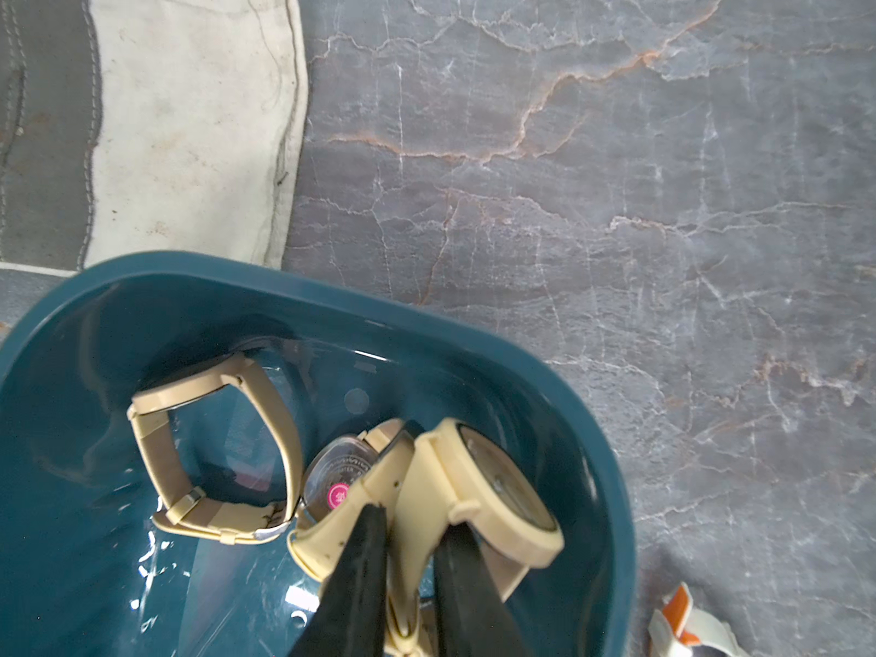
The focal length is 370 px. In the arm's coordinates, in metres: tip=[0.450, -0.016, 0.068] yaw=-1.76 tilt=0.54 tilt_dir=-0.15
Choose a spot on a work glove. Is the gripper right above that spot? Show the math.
Work glove: at (100, 130)
Where the gripper would land: (403, 525)
Offset right in the image ≈ -0.131 m
Offset up in the image ≈ 0.131 m
Image right, in the arm's axes = (cos(yaw), sin(yaw)) = (cos(-1.76), sin(-1.76)) = (-0.188, -0.982)
Image up, in the arm's axes = (-sin(yaw), cos(yaw)) = (0.982, -0.188)
Move = offset right × image right + offset up × image up = -0.131 × (-0.188, -0.982) + 0.131 × (0.982, -0.188) = (0.153, 0.104) m
Target = tip + move = (0.450, -0.016) + (0.153, 0.104) = (0.603, 0.088) m
Distance to move = √(0.153² + 0.104²) = 0.185 m
Lined up (within 0.02 m)? 0.185 ≥ 0.02, so no
